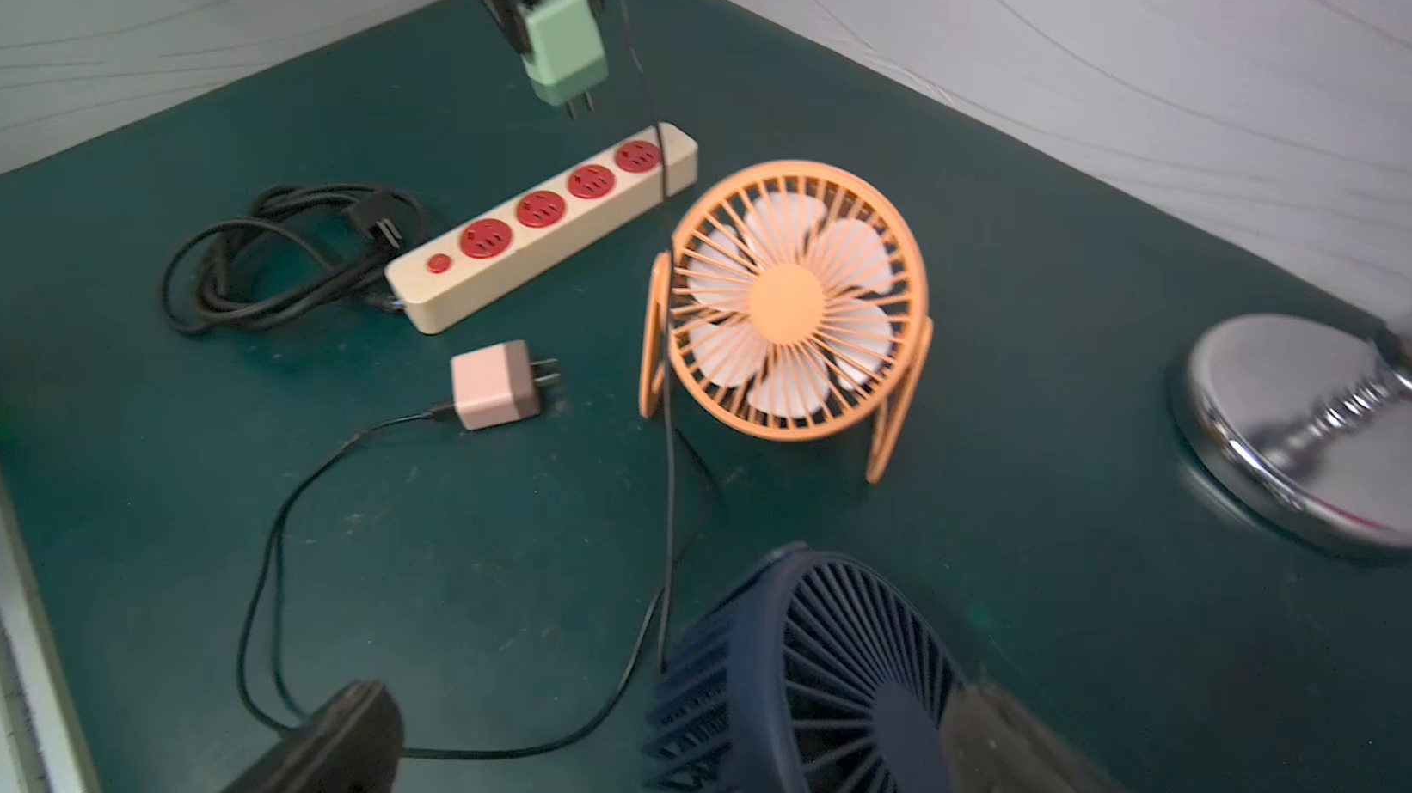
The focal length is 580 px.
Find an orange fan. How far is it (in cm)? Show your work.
Pixel: (789, 295)
Opposite edges: (654, 267), (928, 346)
Span in the image = sqrt((928 - 654)**2 + (346 - 267)**2) = 285 px
True span ~ 14.5 cm
Distance = focal length * true span / span in the image = 580 * 14.5 / 285 = 29.5 cm
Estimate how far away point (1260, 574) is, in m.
0.314
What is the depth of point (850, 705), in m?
0.168
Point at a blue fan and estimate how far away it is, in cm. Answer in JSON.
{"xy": [812, 678], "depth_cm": 17.7}
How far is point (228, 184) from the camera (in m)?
0.490
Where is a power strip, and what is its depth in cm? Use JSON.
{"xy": [463, 270], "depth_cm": 39.4}
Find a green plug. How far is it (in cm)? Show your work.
Pixel: (554, 16)
Opposite edges: (524, 56), (599, 31)
Span in the image = sqrt((599 - 524)**2 + (56 - 31)**2) = 79 px
True span ~ 4.2 cm
Distance = focal length * true span / span in the image = 580 * 4.2 / 79 = 30.8 cm
